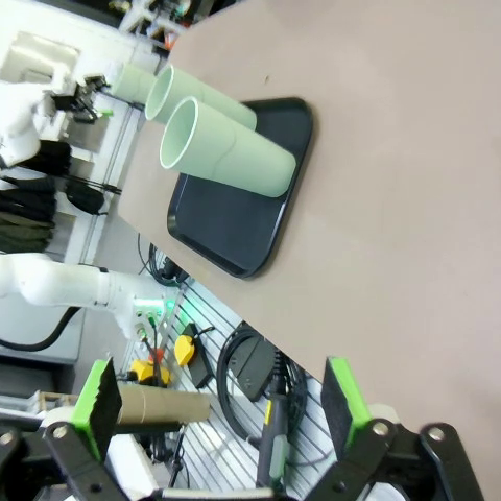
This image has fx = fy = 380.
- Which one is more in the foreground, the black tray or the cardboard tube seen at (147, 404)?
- the black tray
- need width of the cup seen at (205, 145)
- ~7.3 cm
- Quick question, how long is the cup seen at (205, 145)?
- ~17.0 cm
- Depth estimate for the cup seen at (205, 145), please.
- ~39.1 cm
